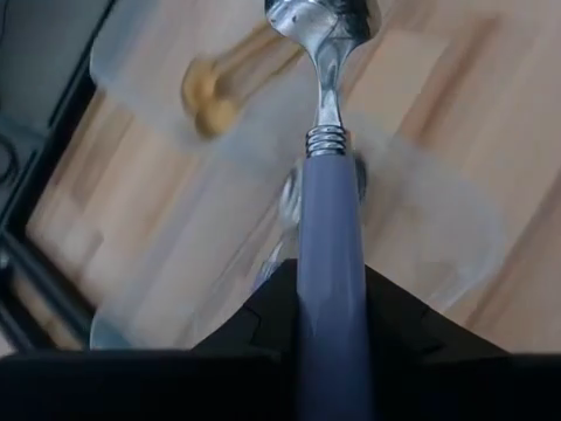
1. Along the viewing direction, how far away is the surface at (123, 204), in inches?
13.0 inches
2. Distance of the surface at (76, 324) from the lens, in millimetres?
322 millimetres
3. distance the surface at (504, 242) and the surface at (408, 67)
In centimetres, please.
12.8 centimetres
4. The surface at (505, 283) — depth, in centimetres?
20.5 centimetres
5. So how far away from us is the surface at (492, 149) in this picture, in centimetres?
22.0 centimetres
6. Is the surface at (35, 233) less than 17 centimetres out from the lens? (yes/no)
no
